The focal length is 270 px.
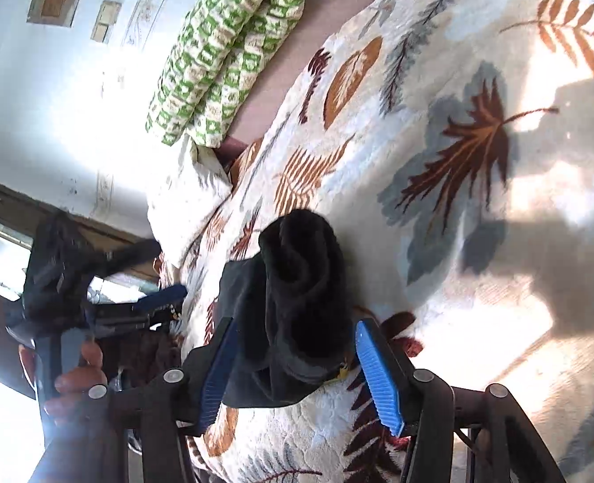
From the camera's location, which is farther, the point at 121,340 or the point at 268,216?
the point at 121,340

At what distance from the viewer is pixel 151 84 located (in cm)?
77.4

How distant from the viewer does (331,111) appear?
35.2cm

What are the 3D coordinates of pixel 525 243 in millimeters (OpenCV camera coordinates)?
(111, 0, 98)

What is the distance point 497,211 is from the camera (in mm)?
118

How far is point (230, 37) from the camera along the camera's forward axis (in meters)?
0.399

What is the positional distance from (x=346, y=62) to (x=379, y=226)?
329 millimetres

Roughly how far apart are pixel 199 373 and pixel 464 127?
208 mm

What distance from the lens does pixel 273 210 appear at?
0.404 meters

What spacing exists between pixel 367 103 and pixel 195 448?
1.938 feet

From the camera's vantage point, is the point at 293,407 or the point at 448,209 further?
the point at 293,407

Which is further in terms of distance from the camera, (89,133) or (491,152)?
(89,133)

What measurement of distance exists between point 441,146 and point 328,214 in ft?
0.433

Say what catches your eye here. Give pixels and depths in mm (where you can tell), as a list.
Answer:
- whitish wall (21, 103)
- green-and-white patterned quilt (225, 49): 423 mm

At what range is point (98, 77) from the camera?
0.697m

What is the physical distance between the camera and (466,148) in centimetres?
14.9

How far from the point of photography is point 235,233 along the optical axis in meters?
0.535

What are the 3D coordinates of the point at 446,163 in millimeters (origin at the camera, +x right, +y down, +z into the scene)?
(103, -54, 162)
